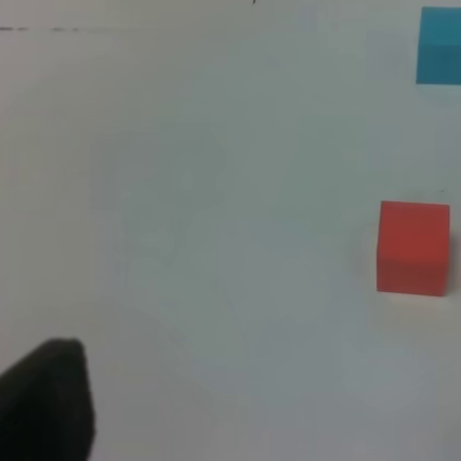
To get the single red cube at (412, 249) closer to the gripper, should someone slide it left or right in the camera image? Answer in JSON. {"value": "left"}
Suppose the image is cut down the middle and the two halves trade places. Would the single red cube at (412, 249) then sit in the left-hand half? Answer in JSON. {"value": "yes"}
